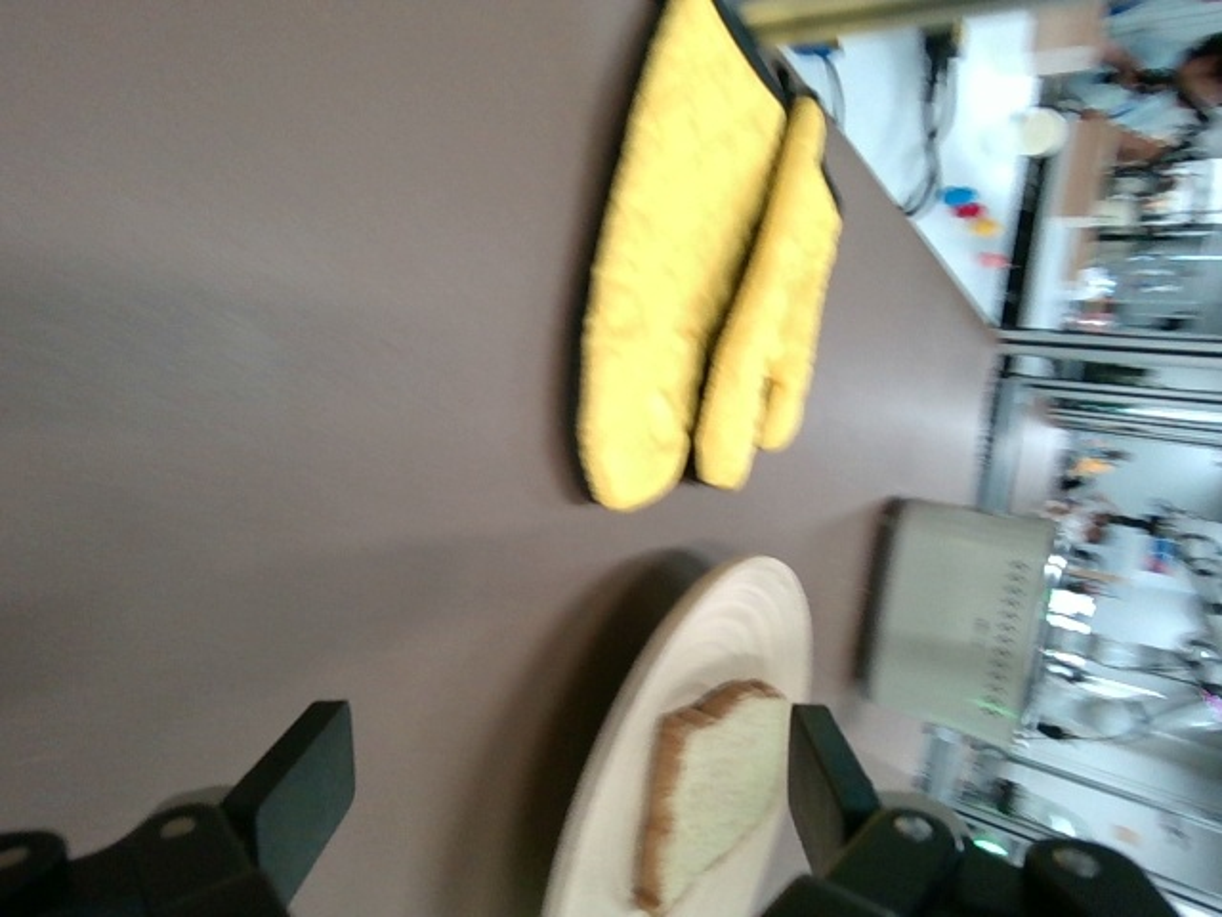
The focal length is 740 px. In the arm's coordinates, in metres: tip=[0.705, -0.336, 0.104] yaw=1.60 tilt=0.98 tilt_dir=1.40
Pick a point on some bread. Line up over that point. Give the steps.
Bread: pixel (718, 749)
Going straight down, the gripper lands at: (283, 623)
Offset right in the image ~ 0.205 m
Offset up in the image ~ -0.149 m
Image right, in the arm's axes = (cos(yaw), sin(yaw)) = (cos(1.60), sin(1.60)) = (-0.029, 1.000)
Image up, in the arm's axes = (-sin(yaw), cos(yaw)) = (-1.000, -0.029)
Move = offset right * image right + offset up * image up = 0.205 * (-0.029, 1.000) + (-0.149) * (-1.000, -0.029) = (0.143, 0.209) m
Target = tip + move = (0.705, -0.336) + (0.143, 0.209) = (0.848, -0.127) m
Distance to move = sqrt(0.143**2 + 0.209**2) = 0.253 m
Lined up to begin with (within 0.02 m)? 0.253 >= 0.02, so no
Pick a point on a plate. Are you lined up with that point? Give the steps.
Plate: pixel (739, 625)
Going straight down, the gripper lands at: (283, 623)
Offset right in the image ~ 0.247 m
Offset up in the image ~ -0.095 m
Image right, in the arm's axes = (cos(yaw), sin(yaw)) = (cos(1.60), sin(1.60)) = (-0.029, 1.000)
Image up, in the arm's axes = (-sin(yaw), cos(yaw)) = (-1.000, -0.029)
Move = offset right * image right + offset up * image up = 0.247 * (-0.029, 1.000) + (-0.095) * (-1.000, -0.029) = (0.088, 0.250) m
Target = tip + move = (0.705, -0.336) + (0.088, 0.250) = (0.793, -0.086) m
Distance to move = sqrt(0.088**2 + 0.250**2) = 0.265 m
Lined up (within 0.02 m)? 0.265 >= 0.02, so no
